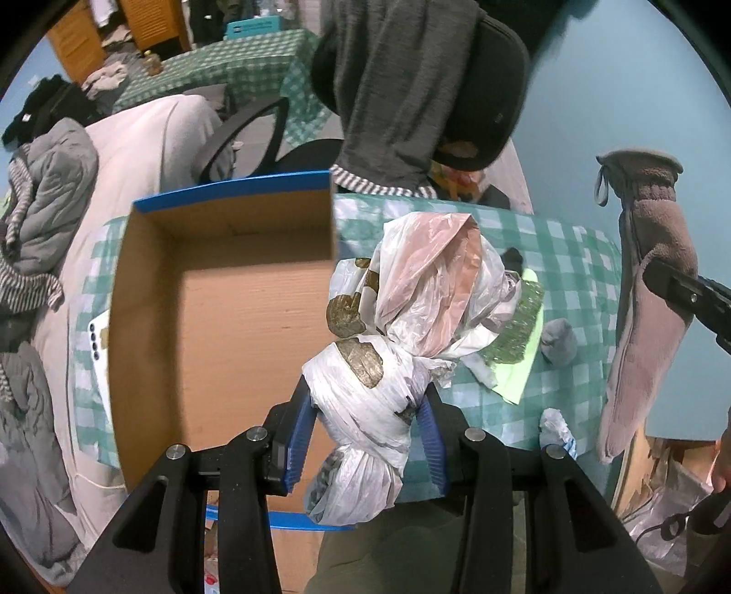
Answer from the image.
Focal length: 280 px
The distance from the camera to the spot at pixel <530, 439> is 30.4 centimetres.
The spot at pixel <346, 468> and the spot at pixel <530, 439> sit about 33.7 centimetres from each other.
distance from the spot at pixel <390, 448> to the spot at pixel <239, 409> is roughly 24.6 centimetres
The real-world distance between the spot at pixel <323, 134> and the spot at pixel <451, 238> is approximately 141.0 centimetres.
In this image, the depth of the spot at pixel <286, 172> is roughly 60.4 centimetres.
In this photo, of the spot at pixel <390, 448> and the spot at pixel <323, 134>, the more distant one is the spot at pixel <323, 134>.
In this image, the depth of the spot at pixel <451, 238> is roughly 10.0 centimetres.
